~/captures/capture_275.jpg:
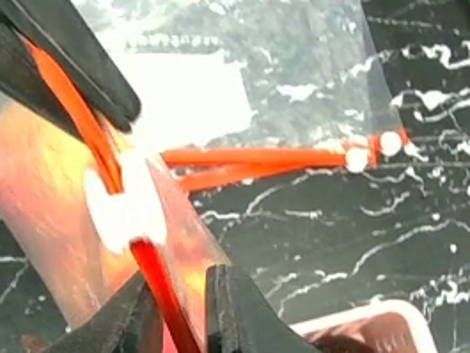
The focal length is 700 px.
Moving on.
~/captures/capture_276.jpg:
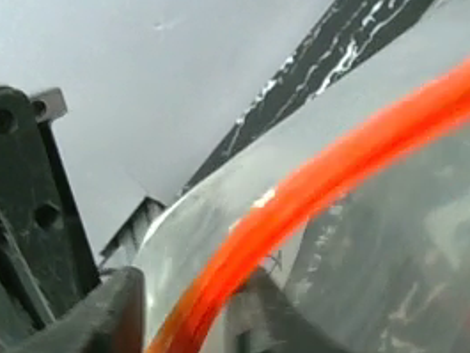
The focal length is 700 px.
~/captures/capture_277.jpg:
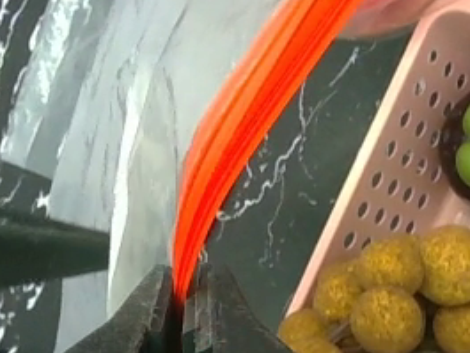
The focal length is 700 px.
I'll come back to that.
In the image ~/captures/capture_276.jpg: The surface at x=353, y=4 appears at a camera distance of 711mm.
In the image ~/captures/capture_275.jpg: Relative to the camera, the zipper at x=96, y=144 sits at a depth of 112mm.
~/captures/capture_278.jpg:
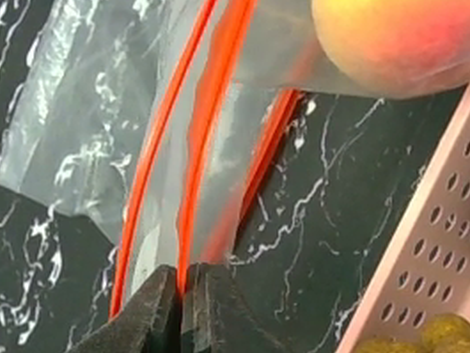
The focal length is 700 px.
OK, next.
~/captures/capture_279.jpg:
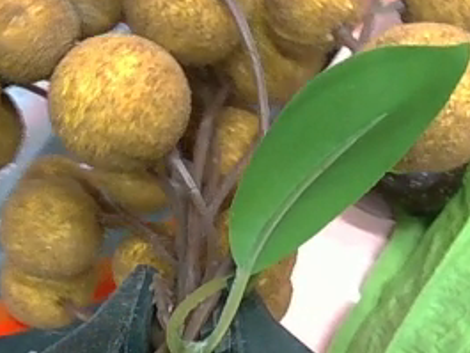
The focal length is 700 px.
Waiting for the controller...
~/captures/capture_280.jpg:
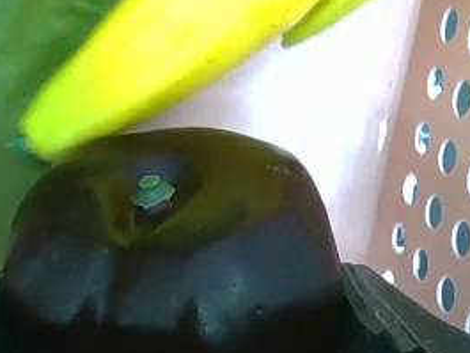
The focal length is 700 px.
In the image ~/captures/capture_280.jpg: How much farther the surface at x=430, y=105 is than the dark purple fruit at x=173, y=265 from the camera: 74mm.
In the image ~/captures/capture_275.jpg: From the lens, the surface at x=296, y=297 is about 502mm away.
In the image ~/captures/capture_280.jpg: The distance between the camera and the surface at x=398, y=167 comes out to 194mm.
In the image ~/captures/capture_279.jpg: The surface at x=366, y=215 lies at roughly 367mm from the camera.
